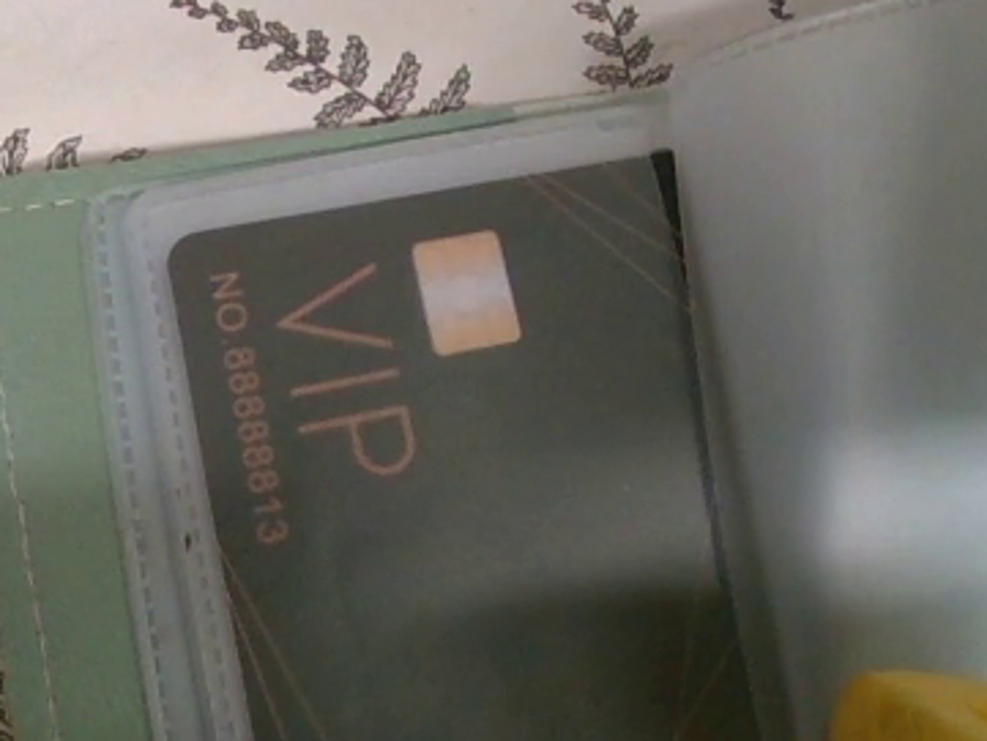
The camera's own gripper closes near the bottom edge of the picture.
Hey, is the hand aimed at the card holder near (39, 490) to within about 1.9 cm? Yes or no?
no

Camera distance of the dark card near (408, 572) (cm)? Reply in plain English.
Seen from the camera, the dark card near (408, 572) lies at a depth of 9 cm.

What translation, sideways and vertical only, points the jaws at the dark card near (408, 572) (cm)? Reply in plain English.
The planar move that aligns the end effector with the dark card near (408, 572) is 0 cm right and 1 cm up.

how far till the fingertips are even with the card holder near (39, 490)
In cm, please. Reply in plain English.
The approach-axis offset between the TCP and the card holder near (39, 490) is 1 cm.

